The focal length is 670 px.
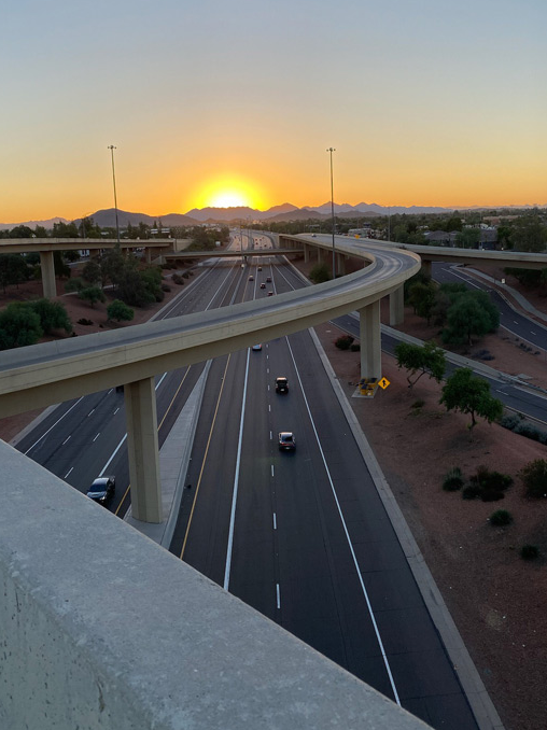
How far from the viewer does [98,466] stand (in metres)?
29.3

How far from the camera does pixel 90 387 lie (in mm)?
20979

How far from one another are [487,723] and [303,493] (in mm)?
11927

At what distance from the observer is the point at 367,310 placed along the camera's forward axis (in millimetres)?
42728

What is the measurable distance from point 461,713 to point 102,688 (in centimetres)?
1532

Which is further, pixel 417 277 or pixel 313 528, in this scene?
pixel 417 277

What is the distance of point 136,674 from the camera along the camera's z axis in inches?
76.6

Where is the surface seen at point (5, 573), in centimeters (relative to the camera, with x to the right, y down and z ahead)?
(-101, 78, 253)

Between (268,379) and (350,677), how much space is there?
136ft

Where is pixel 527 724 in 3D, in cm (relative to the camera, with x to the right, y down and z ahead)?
(539, 764, 1486)

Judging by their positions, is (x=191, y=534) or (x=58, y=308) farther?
(x=58, y=308)

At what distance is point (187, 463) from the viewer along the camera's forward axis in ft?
95.9

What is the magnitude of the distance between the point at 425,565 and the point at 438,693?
5.45m

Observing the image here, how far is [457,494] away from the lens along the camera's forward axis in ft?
84.0

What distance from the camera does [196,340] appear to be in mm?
24073

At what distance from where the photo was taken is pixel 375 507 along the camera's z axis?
24647 mm

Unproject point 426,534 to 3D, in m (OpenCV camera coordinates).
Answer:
(5.07, 5.60, 22.73)

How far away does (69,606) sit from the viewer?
7.40ft

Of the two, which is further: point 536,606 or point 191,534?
point 191,534

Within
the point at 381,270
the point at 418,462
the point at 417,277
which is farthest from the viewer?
the point at 417,277

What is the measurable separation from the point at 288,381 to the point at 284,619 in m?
25.4

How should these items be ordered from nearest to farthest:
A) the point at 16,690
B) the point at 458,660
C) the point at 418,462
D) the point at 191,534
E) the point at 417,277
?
the point at 16,690
the point at 458,660
the point at 191,534
the point at 418,462
the point at 417,277

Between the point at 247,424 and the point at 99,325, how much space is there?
33818 mm
